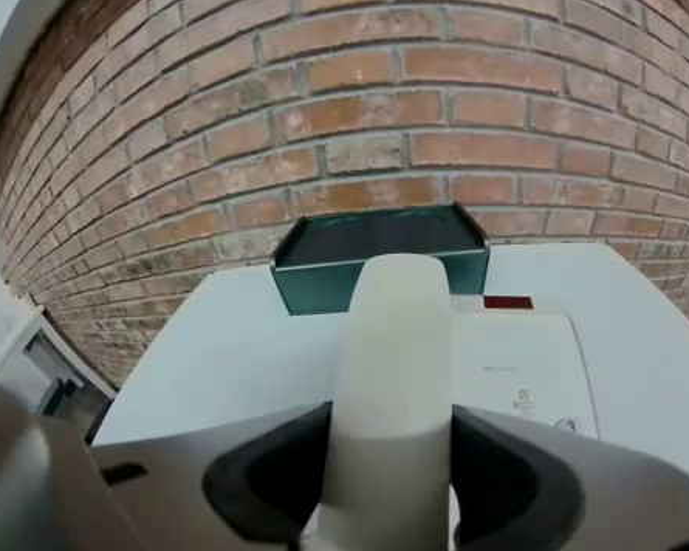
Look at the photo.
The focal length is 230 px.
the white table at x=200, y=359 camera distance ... 279 millimetres
